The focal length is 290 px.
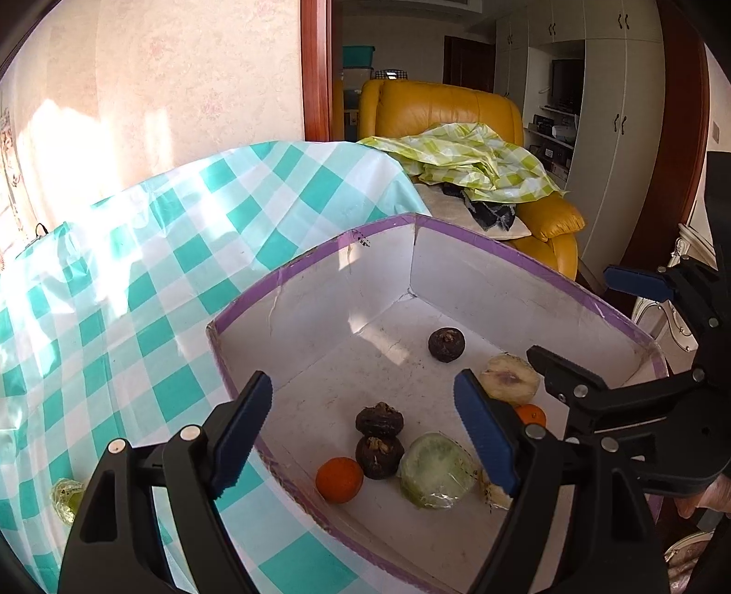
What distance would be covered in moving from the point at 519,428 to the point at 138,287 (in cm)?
50.9

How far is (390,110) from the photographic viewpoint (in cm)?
110.0

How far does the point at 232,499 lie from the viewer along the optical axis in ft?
0.57

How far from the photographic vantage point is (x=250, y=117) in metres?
0.60

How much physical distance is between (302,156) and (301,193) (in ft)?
0.23

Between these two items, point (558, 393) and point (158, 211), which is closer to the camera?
point (558, 393)

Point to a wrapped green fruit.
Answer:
(67,499)

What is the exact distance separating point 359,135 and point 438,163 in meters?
0.49

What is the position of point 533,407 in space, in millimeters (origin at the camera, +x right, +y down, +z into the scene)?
(151, 99, 210)

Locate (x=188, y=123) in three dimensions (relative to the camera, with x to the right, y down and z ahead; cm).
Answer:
(-50.2, -49.8, 58.6)

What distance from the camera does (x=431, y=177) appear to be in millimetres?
1050

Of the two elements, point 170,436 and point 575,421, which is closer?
point 575,421

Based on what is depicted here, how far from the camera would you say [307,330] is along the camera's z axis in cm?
25.8

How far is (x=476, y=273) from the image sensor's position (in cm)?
28.4

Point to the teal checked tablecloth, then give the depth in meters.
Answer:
[134, 284], 0.358 meters

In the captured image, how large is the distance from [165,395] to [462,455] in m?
0.30

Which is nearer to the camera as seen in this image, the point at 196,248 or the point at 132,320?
the point at 132,320

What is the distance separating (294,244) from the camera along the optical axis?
0.39 m

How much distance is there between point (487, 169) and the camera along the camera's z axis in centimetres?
91.0
